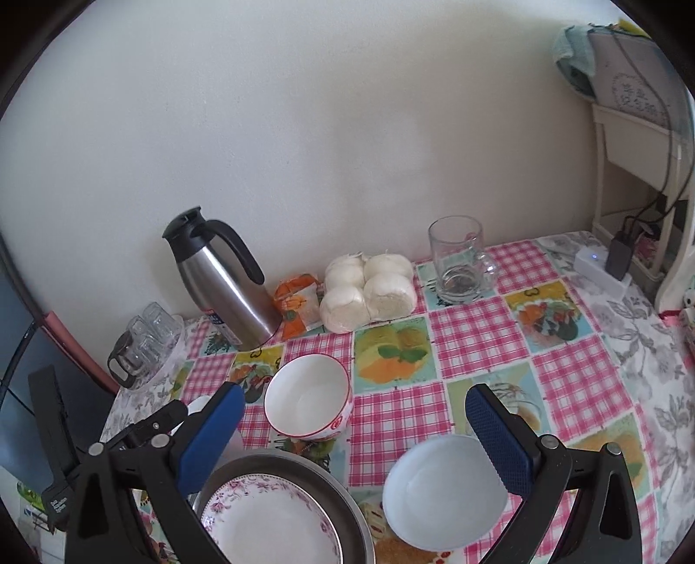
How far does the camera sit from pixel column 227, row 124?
roughly 355 millimetres
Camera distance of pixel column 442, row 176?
roughly 420 millimetres
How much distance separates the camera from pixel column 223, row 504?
roughly 223 millimetres
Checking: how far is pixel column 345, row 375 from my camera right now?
roughly 305 millimetres
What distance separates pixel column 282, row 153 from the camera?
roughly 401 millimetres
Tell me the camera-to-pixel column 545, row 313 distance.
roughly 319 millimetres
